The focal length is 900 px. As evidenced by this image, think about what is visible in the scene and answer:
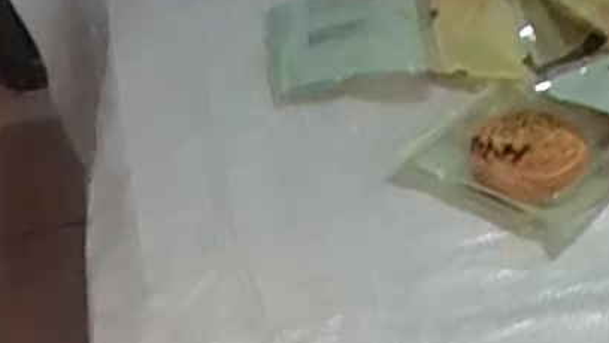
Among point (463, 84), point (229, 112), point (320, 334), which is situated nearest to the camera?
point (320, 334)

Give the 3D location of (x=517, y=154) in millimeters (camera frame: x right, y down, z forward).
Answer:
(126, -10, 530)

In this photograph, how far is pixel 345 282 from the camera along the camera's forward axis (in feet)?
1.678

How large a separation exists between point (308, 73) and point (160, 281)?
17.4 cm

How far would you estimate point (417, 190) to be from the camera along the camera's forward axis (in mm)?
550

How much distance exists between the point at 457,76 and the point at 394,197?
9.9 centimetres

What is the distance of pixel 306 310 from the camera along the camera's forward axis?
498 millimetres

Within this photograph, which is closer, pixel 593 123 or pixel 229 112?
pixel 593 123

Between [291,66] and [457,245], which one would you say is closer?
[457,245]

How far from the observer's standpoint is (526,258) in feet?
1.677

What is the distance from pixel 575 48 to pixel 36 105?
1.356 metres

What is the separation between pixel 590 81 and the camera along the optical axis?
515 millimetres

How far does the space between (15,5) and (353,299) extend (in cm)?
100.8

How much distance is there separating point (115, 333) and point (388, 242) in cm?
16.5

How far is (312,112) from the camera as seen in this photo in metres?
0.603

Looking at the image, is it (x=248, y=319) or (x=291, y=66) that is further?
(x=291, y=66)

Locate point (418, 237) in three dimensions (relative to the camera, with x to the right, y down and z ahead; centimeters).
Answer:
(6.7, 3.9, 52.6)

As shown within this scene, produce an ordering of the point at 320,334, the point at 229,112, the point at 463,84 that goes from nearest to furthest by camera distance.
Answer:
1. the point at 320,334
2. the point at 463,84
3. the point at 229,112

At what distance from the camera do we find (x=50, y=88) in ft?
5.334

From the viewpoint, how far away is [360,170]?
56.5 cm

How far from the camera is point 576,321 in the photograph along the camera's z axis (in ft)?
1.565

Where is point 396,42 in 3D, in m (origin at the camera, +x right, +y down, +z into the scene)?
(0.062, -0.087, 0.606)

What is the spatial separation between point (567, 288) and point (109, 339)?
0.849 ft
